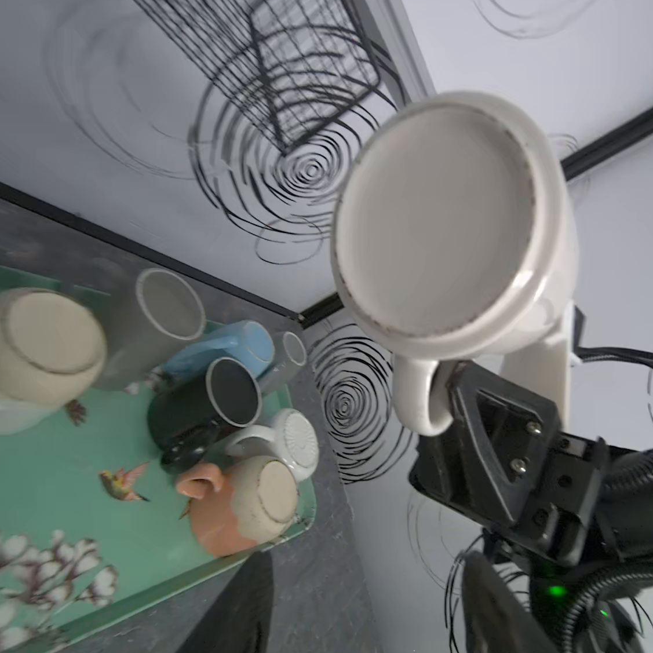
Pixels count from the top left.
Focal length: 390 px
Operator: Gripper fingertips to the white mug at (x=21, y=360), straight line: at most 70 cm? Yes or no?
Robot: Yes.
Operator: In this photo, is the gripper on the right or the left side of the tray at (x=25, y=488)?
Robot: Right.
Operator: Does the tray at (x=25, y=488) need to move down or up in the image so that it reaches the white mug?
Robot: Up.
